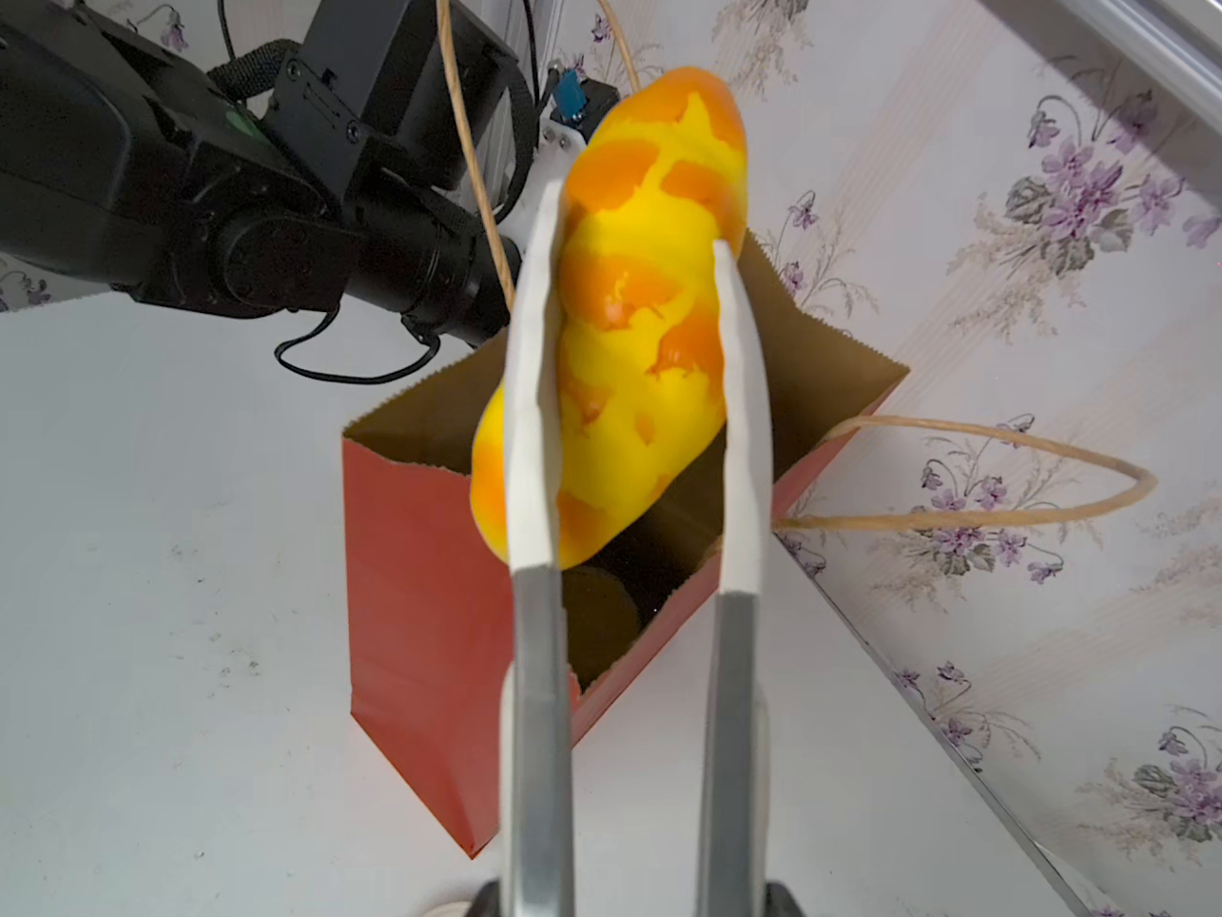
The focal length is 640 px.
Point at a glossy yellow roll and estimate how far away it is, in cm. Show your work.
Location: (652, 196)
Edges: (620, 530), (667, 74)
Size in pixels = sqrt((667 - 620)^2 + (530 - 74)^2) = 458 px
Physical size: about 10.2 cm
Depth = focal length * physical size / size in pixels = 640 * 10.2 / 458 = 14.3 cm
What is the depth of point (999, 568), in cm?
49.2
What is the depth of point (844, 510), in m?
0.56
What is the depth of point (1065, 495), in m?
0.44
